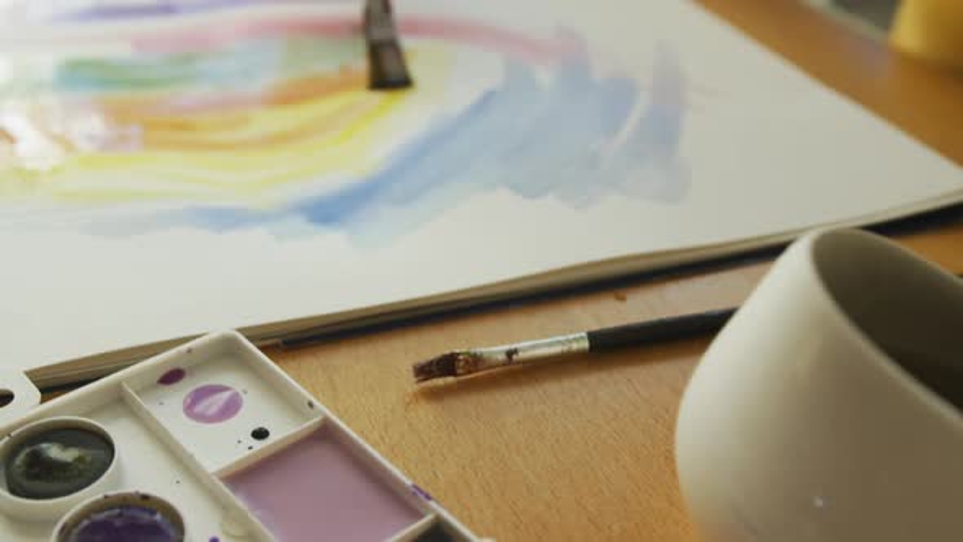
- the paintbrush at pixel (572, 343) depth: 45.2 cm
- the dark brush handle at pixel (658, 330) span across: 0.6 cm
